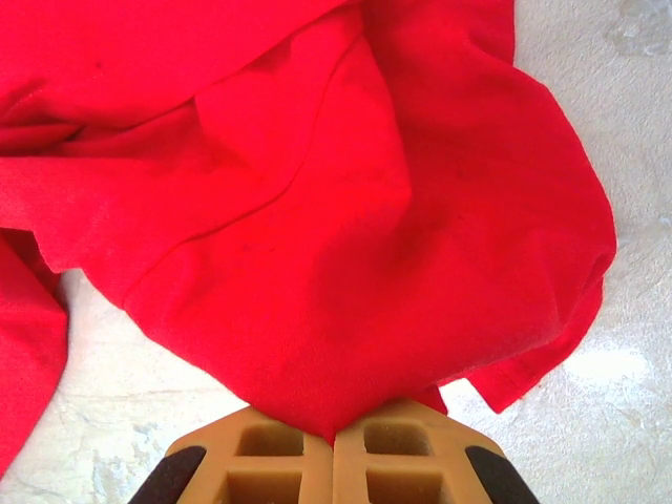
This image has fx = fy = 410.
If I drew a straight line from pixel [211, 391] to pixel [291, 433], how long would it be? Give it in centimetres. 13.7 cm
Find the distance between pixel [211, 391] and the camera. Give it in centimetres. 19.5 cm
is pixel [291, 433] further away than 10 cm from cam no
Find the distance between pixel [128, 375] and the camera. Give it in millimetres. 211 mm
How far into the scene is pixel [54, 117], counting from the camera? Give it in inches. 6.8 in
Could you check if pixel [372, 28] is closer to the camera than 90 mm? no
